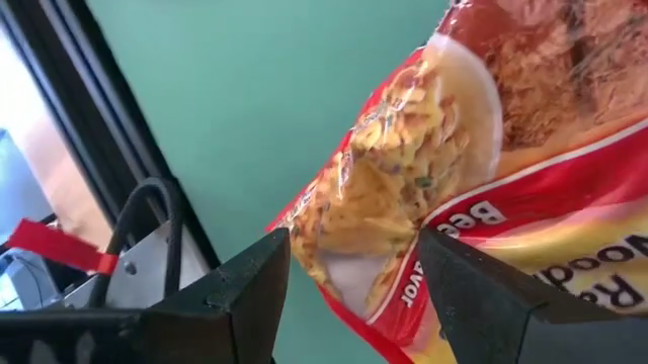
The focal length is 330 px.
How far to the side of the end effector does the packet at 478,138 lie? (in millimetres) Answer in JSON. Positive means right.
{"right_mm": 32}

